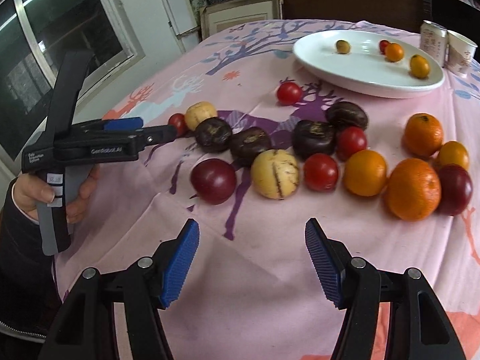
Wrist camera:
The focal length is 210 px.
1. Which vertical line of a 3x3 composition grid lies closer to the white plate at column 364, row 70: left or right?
Right.
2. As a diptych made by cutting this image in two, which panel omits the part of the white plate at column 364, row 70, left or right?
Left.
